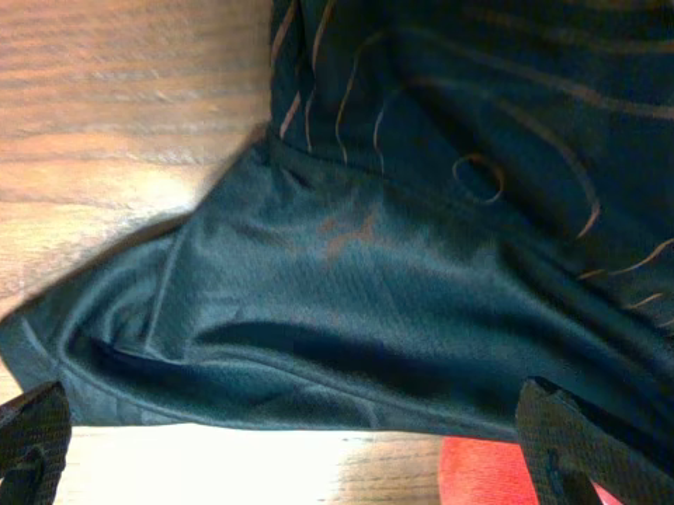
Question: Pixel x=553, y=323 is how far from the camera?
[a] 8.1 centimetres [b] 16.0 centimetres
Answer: [b]

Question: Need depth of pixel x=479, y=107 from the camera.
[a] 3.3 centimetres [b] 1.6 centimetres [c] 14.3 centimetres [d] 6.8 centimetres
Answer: [c]

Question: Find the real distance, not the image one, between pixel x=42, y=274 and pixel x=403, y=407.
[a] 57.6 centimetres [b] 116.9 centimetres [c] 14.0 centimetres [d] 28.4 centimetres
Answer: [c]

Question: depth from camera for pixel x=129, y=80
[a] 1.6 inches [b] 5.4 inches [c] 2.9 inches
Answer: [b]

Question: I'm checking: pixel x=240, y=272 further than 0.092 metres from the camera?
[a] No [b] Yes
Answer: [b]

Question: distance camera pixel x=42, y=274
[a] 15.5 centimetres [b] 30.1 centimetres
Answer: [a]

